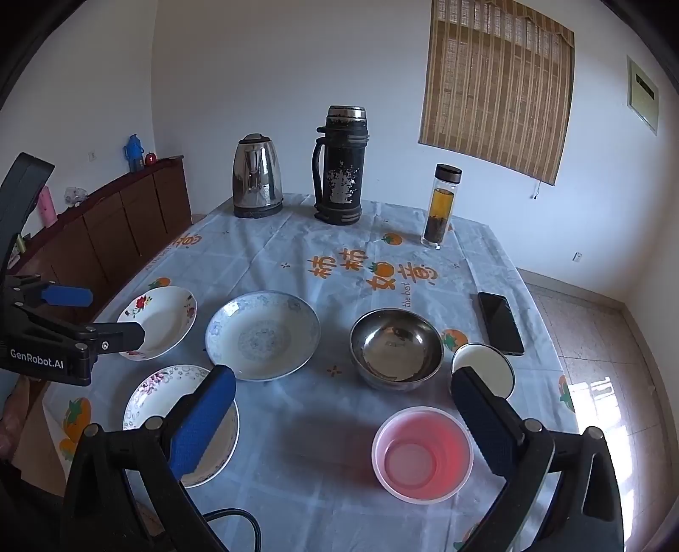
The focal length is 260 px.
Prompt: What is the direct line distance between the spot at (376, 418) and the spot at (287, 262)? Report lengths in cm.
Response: The distance is about 37.4 cm.

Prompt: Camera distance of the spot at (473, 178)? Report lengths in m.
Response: 1.639 m.

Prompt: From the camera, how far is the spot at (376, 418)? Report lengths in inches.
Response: About 11.9 in.

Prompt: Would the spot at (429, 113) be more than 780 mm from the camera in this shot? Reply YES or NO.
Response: YES

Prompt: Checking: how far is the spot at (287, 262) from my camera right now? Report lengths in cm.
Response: I'd estimate 55.4 cm.

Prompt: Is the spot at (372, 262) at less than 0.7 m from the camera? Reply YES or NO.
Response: YES

